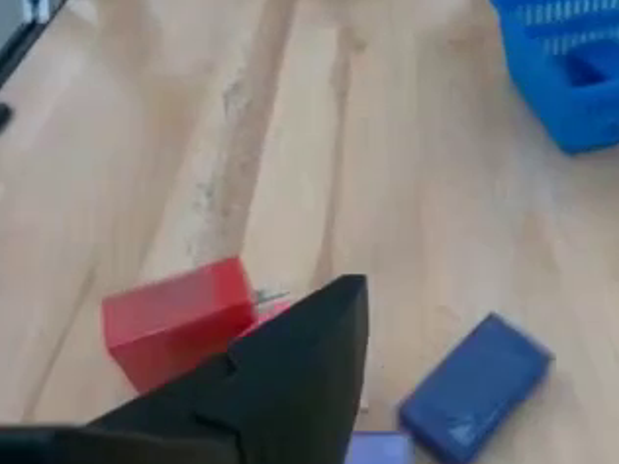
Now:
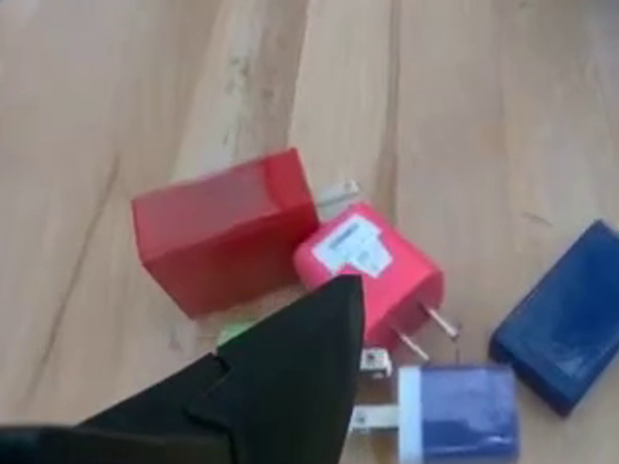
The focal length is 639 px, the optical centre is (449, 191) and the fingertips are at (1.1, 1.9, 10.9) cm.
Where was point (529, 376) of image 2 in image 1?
[427, 442]
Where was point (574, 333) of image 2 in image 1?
[465, 406]
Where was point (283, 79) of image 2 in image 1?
[241, 199]
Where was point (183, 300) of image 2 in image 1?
[139, 384]
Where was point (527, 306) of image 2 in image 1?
[429, 384]
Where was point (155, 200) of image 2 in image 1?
[122, 299]
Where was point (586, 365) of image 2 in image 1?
[474, 432]
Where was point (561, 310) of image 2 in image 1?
[456, 387]
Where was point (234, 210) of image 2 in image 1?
[186, 306]
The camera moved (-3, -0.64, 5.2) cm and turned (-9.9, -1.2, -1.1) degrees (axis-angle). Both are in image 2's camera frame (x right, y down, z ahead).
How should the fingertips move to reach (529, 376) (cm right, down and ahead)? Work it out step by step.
Same point in image 1: (427, 442)
Lens distortion: small
Without the rotation = (427, 442) rotated by (9.9, 1.2, 1.1) degrees = (438, 321)
Disparity in x = 438 − 529 = -91 px
Pixels from centre = 438 − 449 = -11 px
Depth = (focal length × move right − pixels from centre × move ahead) / disparity = (639 × (-3) − (-11) × 5.2) / (-91) = (-1917 − (-57.2)) / (-91) = -1859.8 / (-91) = 20.4 cm
Right of the camera = (x − centre x) × depth / focal length = (529 − 449) × 20.4 / 639 = 2.6 cm
Down from the camera = (y − centre y) × depth / focal length = (376 − 191) × 20.4 / 639 = 5.9 cm
Offset = (right, down, depth) − fingertips = (2.6, 5.9, 20.4) − (1.1, 1.9, 10.9) = (1.5, 4.0, 9.5) cm
If I closed now, would that point be between the fingertips? no
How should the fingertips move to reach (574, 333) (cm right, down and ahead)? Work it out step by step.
Same point in image 1: (465, 406)
Lens distortion: small
Without the rotation = (465, 406) rotated by (9.9, 1.2, 1.1) degrees = (475, 289)
Disparity in x = 475 − 574 = -99 px
Pixels from centre = 475 − 449 = 26 px
Depth = (focal length × move right − pixels from centre × move ahead) / disparity = (639 × (-3) − 26 × 5.2) / (-99) = (-1917 − 135.2) / (-99) = -2052.2 / (-99) = 20.7 cm
Right of the camera = (x − centre x) × depth / focal length = (574 − 449) × 20.7 / 639 = 4.0 cm
Down from the camera = (y − centre y) × depth / focal length = (333 − 191) × 20.7 / 639 = 4.6 cm
Offset = (right, down, depth) − fingertips = (4.0, 4.6, 20.7) − (1.1, 1.9, 10.9) = (2.9, 2.7, 9.8) cm
If I closed now, would that point be between the fingertips? no
